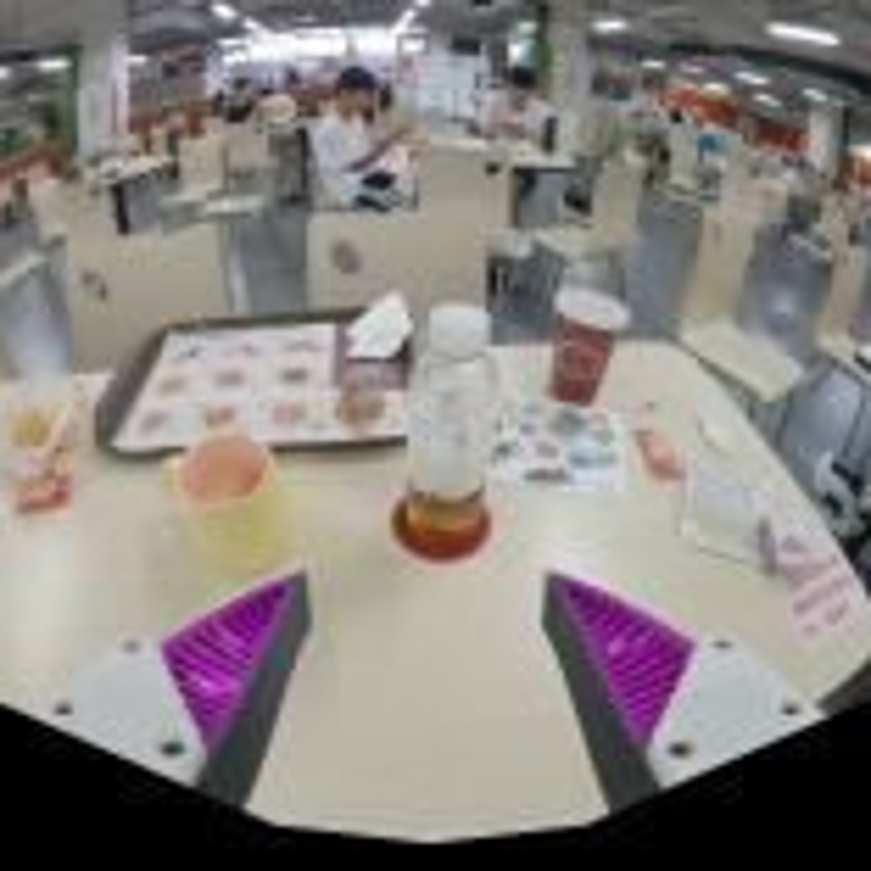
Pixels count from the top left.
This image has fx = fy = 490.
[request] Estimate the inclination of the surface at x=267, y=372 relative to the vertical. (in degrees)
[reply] 89
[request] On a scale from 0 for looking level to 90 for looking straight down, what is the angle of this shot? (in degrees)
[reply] 42
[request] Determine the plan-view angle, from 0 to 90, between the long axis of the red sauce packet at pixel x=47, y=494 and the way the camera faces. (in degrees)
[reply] 62
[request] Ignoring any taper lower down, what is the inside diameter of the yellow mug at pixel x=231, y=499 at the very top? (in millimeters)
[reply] 78
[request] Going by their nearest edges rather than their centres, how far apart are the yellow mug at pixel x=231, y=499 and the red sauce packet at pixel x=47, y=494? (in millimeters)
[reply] 175
